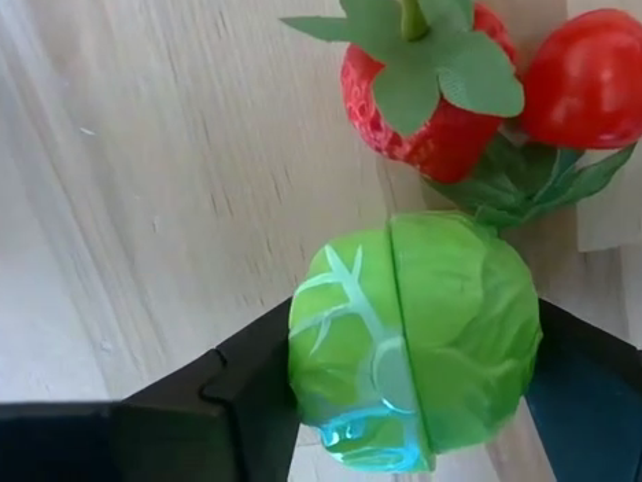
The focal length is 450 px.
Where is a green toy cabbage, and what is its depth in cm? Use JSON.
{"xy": [417, 326], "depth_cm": 7.1}
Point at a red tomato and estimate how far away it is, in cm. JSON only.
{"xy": [593, 84], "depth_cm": 7.8}
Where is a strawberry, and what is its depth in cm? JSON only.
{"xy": [441, 150], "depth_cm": 8.4}
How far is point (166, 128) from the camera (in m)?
0.104
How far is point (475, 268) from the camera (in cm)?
7.4
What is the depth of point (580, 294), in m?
0.111
